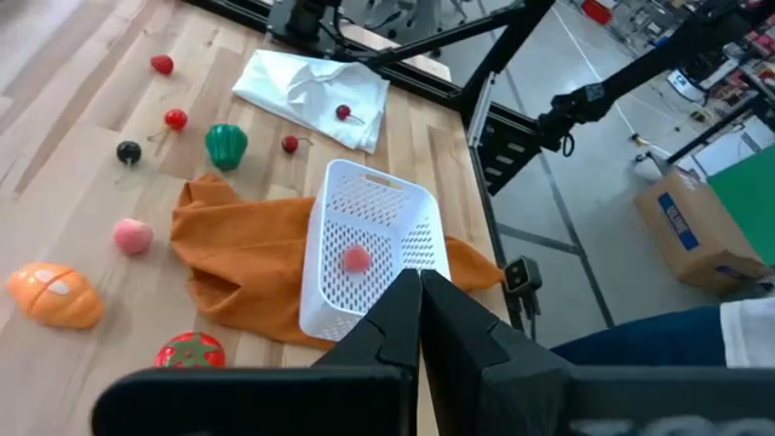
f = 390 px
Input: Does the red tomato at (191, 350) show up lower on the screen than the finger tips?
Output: yes
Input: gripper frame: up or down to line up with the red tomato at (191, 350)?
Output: down
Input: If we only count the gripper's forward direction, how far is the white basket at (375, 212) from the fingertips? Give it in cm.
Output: around 40.3 centimetres
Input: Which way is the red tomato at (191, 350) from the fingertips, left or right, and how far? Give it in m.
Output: left: 0.171 metres
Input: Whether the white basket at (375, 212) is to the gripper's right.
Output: no
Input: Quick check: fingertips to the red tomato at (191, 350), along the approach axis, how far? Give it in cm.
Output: around 16.4 centimetres
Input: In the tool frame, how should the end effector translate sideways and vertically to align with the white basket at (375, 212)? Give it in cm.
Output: left: 3.0 centimetres and down: 11.3 centimetres
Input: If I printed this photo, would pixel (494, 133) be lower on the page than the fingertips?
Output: no
